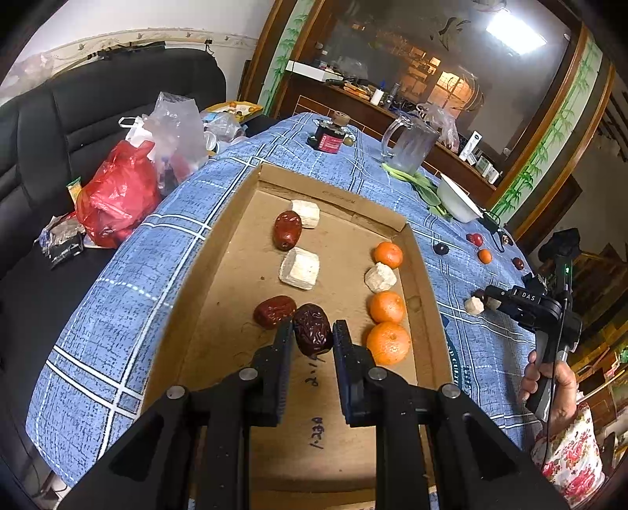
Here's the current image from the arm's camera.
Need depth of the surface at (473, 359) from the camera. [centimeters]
23.4cm from the camera.
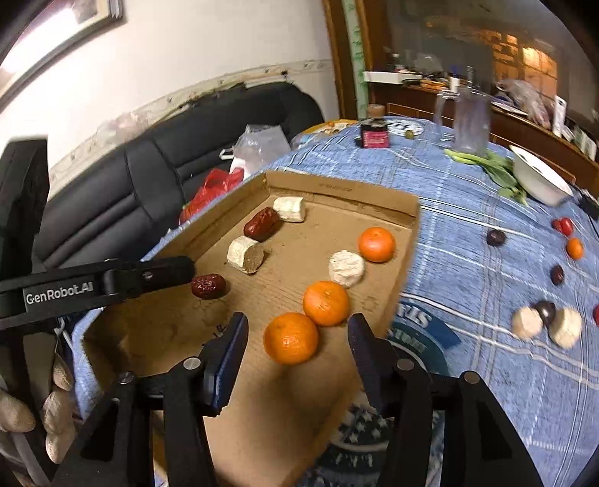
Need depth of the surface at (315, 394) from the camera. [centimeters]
13.1cm from the camera.
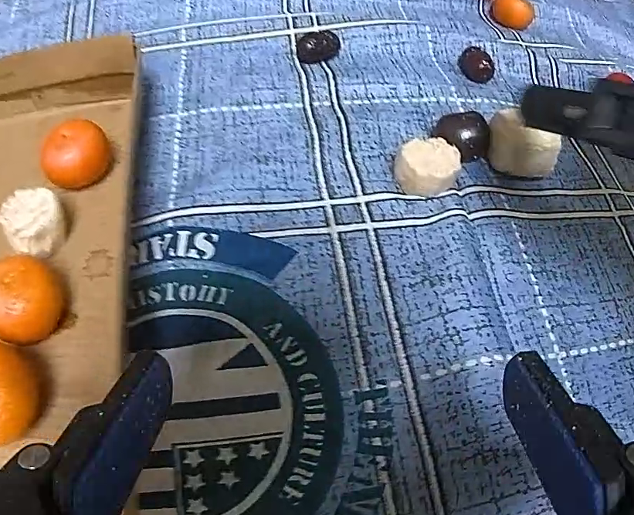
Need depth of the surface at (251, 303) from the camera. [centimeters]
18.1cm from the camera.
